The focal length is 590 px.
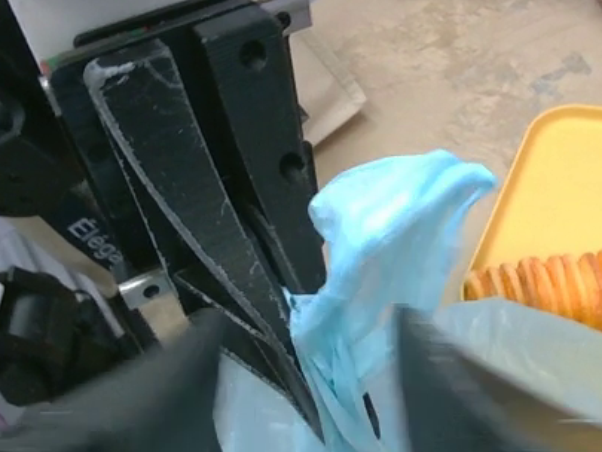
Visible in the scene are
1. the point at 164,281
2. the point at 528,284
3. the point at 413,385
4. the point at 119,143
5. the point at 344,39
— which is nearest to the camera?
the point at 413,385

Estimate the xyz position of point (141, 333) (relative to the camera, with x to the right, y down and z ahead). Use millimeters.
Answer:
(-152, 103, 557)

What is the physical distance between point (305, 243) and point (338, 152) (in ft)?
1.42

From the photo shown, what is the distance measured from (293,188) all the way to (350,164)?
41.5 centimetres

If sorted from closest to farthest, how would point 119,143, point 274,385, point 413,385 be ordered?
point 413,385 → point 119,143 → point 274,385

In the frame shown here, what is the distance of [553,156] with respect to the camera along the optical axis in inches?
19.08

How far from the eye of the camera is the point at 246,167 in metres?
0.16

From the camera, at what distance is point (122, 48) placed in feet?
0.49

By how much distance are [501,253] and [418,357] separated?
0.37m

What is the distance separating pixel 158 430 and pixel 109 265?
0.47 metres

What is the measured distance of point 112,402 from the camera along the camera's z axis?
0.281 ft

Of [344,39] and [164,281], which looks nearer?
[164,281]

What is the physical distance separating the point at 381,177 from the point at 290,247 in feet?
0.15

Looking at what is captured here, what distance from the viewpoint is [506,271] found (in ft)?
1.35

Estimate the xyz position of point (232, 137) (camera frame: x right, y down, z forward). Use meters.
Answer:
(-0.018, -0.024, 0.159)

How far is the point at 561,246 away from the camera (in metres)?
0.44

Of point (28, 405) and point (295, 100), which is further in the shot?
point (28, 405)

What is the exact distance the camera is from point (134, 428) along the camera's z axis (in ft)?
0.24

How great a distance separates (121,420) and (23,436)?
0.041 feet

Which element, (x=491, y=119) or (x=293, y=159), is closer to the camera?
(x=293, y=159)

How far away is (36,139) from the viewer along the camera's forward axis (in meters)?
0.24

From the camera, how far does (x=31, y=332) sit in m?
0.42

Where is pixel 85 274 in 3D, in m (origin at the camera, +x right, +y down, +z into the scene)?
(-0.220, 0.049, 0.599)
